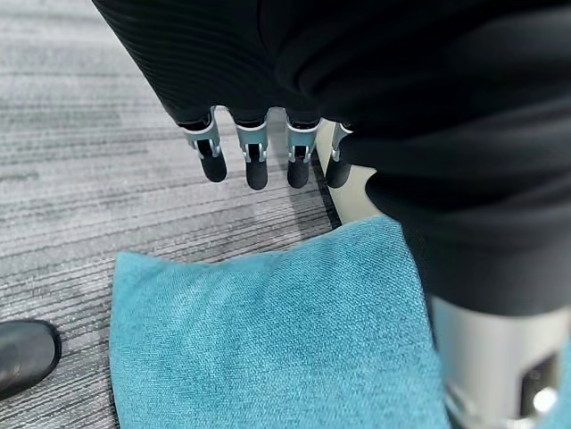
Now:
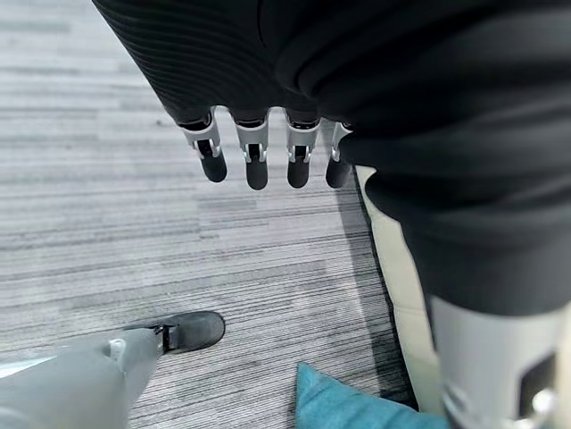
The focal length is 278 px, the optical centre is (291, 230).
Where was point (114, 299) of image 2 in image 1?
out of view
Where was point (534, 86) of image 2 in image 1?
on the gripper
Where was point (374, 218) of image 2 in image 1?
hidden
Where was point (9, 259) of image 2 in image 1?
out of view
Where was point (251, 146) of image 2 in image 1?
on the gripper
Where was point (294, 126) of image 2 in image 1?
on the gripper
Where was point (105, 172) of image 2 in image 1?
out of view
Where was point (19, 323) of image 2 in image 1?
out of view
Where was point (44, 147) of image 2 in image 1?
out of view
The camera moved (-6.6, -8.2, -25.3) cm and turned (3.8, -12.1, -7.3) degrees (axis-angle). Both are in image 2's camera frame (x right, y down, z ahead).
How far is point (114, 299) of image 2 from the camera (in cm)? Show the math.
Match in image 1: out of view, so can't triangulate
Depth ≈ 50.6 cm
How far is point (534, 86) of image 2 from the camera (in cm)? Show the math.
Match in image 1: it moves with the camera, so can't triangulate
Depth ≈ 4.3 cm
